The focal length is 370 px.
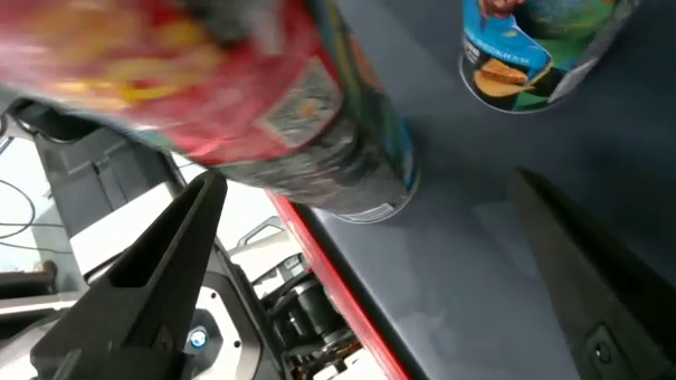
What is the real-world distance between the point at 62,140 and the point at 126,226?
5.84 inches

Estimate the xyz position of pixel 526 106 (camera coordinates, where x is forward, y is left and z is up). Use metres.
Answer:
(0.197, -0.102, 0.045)

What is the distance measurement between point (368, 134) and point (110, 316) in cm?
7.3

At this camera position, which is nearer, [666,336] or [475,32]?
[666,336]

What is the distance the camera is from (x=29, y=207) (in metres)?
1.659

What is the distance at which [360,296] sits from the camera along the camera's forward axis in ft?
0.709

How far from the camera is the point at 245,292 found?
44.6 centimetres

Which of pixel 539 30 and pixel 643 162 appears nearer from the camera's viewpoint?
pixel 539 30

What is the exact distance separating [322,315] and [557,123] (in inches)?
35.32

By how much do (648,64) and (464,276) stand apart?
5.93 inches

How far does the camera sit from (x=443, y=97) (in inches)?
8.79

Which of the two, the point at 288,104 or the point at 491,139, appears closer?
the point at 288,104

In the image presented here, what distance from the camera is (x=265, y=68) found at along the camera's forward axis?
0.177 ft

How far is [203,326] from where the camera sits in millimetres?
404

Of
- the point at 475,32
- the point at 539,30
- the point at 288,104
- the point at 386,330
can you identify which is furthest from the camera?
the point at 386,330

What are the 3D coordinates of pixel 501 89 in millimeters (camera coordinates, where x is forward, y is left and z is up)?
(190, -85, 52)

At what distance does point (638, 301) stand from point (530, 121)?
15.5 centimetres

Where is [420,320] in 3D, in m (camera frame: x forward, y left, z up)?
(0.203, -0.046, -0.073)

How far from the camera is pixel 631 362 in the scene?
0.227 feet

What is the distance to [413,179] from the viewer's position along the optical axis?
202 mm

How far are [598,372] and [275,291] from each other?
1023mm

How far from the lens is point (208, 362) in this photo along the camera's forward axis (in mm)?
392

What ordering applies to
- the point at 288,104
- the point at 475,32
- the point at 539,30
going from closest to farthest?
the point at 288,104
the point at 539,30
the point at 475,32
